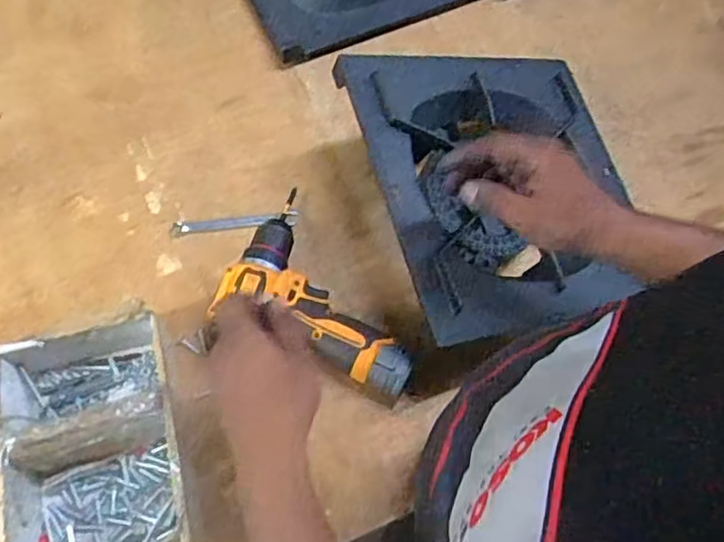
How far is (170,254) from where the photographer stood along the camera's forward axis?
71.4 cm

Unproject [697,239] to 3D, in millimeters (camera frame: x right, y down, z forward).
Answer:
(243, -23, 477)

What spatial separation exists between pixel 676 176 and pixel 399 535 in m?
0.508

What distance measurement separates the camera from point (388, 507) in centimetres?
62.2

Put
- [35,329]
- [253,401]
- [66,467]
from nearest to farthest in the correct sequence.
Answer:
1. [253,401]
2. [66,467]
3. [35,329]

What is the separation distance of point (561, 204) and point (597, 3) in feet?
1.673

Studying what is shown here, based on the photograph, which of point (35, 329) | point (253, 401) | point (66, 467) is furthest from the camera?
point (35, 329)

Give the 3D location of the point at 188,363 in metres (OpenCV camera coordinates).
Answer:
(-0.176, 0.093, 0.666)

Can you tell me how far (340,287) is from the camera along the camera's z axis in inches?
27.90

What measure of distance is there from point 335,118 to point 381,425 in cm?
36.9

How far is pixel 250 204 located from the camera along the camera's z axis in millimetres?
734

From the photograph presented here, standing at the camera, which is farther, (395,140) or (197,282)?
(197,282)

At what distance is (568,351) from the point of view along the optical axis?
37.2cm

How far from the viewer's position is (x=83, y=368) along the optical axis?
651 millimetres

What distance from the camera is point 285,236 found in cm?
68.2

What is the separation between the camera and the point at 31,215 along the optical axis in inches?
28.54

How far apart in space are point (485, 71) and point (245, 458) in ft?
1.580

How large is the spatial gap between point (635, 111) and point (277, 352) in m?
0.578

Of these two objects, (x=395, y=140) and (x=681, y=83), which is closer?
(x=395, y=140)

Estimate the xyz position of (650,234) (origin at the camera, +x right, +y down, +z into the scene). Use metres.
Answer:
(0.208, -0.026, 0.472)

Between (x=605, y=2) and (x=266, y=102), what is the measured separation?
459 millimetres

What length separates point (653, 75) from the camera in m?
0.824

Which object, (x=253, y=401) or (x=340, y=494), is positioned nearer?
(x=253, y=401)
